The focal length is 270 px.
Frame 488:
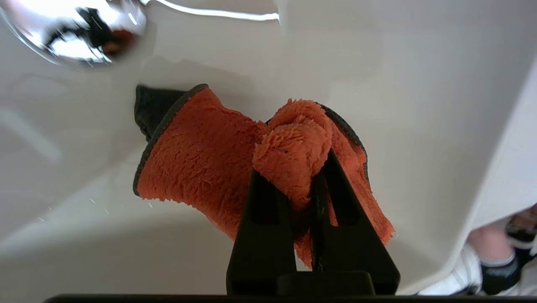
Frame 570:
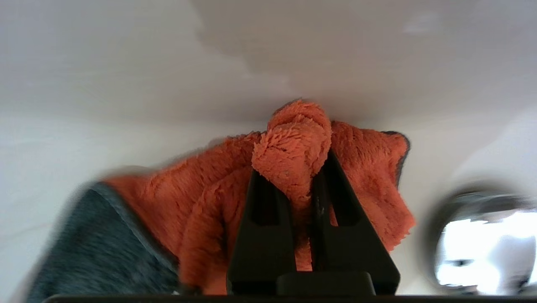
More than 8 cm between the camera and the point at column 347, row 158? Yes
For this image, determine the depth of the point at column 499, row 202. 15.9 cm
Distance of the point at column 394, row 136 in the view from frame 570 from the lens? 13.3 cm
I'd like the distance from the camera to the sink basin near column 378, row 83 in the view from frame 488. 26.6 cm
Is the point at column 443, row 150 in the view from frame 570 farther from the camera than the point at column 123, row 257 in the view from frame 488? No
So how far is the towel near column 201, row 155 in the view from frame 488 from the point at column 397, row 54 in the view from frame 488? 21.6 cm
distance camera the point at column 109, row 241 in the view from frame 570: 13.8 cm
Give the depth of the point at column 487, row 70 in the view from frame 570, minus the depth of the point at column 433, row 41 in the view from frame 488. -9.8 cm
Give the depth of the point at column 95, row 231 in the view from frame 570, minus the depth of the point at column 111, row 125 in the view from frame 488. -6.6 cm
